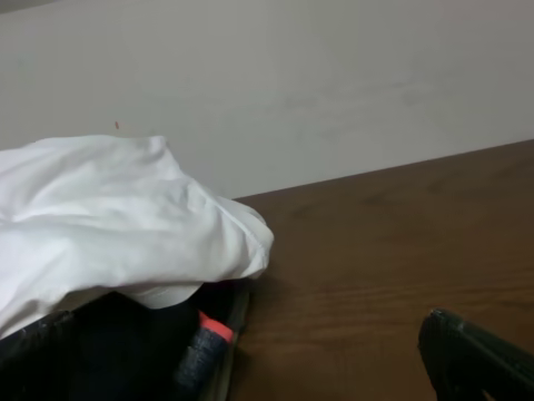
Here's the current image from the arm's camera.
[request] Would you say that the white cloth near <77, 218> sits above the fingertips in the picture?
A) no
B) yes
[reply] B
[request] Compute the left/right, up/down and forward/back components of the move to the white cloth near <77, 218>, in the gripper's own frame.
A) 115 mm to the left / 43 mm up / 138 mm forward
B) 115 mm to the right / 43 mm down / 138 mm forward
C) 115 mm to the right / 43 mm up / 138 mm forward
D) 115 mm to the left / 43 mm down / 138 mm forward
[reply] D
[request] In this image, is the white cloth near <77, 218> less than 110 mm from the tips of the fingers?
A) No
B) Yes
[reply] A
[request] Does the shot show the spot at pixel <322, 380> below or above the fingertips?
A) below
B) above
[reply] A
